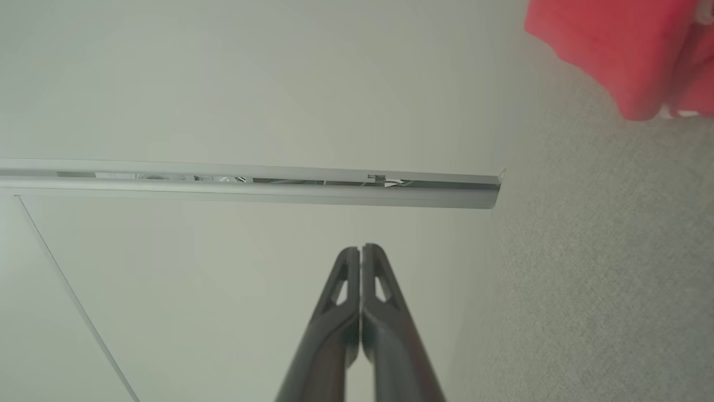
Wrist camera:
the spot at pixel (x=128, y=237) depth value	0.782 m
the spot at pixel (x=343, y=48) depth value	0.572 m
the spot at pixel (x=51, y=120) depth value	0.638 m
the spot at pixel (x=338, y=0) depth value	0.533 m
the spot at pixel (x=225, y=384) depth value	1.101 m
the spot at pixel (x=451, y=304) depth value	0.902 m
